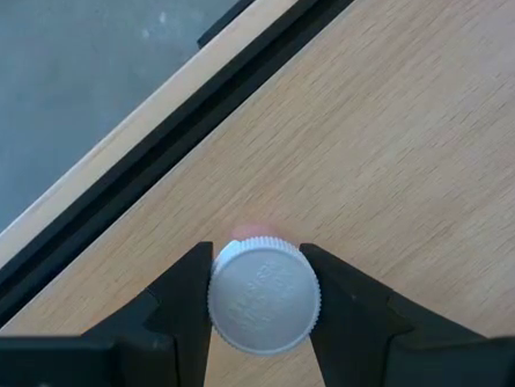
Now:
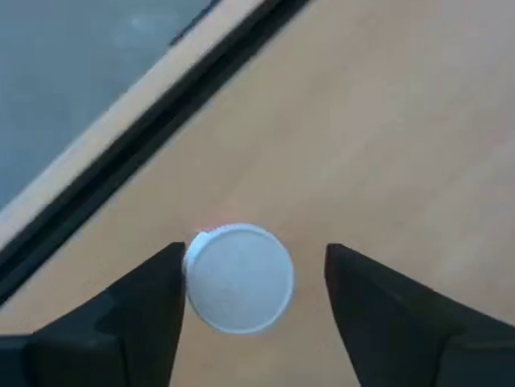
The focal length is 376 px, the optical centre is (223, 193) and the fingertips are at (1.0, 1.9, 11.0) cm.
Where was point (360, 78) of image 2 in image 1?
[398, 85]
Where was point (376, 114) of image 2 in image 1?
[414, 123]
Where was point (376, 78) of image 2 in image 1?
[415, 85]
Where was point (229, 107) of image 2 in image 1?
[260, 110]
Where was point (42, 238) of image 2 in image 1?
[71, 230]
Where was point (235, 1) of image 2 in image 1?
[267, 2]
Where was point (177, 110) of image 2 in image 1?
[206, 111]
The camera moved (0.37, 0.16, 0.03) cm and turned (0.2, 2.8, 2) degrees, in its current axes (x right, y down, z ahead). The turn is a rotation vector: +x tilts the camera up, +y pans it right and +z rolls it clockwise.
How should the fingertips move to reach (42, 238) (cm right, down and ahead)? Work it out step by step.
In image 1: (71, 230)
Lens distortion: small
With the camera's turn undone = (71, 230) rotated by (-0.2, -2.8, -2) degrees = (51, 238)
Shift in x = 51 - 42 = 9 px, too small to triangulate
Depth by eye ~ 19.2 cm
Right of the camera = (x - centre x) * depth / focal length = (42 - 223) * 19.2 / 376 = -9.2 cm
Down from the camera = (y - centre y) * depth / focal length = (238 - 193) * 19.2 / 376 = 2.3 cm
Offset = (right, down, depth) - fingertips = (-9.2, 2.3, 19.2) - (1.0, 1.9, 11.0) = (-10.2, 0.4, 8.2) cm
If I closed now, would that point be between the fingertips? no
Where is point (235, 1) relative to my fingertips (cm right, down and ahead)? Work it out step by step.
In image 1: (267, 2)
Lens distortion: small
With the camera's turn undone = (267, 2) rotated by (-0.2, -2.8, -2) degrees = (242, 3)
Shift in x = 242 - 235 = 7 px, too small to triangulate
Depth by eye ~ 19.1 cm
Right of the camera = (x - centre x) * depth / focal length = (235 - 223) * 19.1 / 376 = 0.6 cm
Down from the camera = (y - centre y) * depth / focal length = (1 - 193) * 19.1 / 376 = -9.8 cm
Offset = (right, down, depth) - fingertips = (0.6, -9.8, 19.1) - (1.0, 1.9, 11.0) = (-0.4, -11.7, 8.1) cm
If I closed now, would that point be between the fingertips? no
